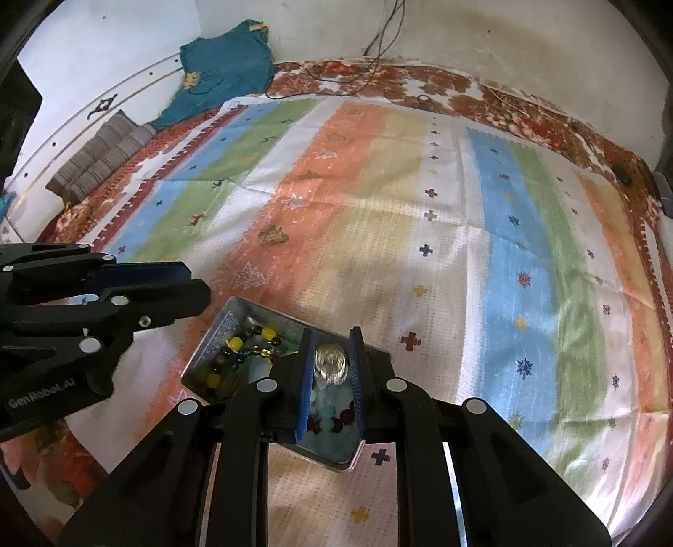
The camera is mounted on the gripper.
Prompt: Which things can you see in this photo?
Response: I can see a black gripper, a rectangular container of beads, a shiny silvery object, a striped bedspread, a brown floral cloth, cushions and a dark cord.

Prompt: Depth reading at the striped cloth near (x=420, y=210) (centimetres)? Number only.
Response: 33.0

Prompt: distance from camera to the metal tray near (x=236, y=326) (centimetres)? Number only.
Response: 21.7

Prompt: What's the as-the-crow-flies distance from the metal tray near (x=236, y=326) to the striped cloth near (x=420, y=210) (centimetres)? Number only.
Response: 26.9

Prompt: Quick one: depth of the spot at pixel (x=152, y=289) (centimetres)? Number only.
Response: 8.6

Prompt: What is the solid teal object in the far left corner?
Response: It is a cushion.

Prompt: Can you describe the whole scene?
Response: A black gripper reaches over a bed covered with a colorful striped spread. Between its jaws is a shiny, silvery object, just above a rectangular container of beads. Cushions lie at the far left of the bed, next to pale walls.

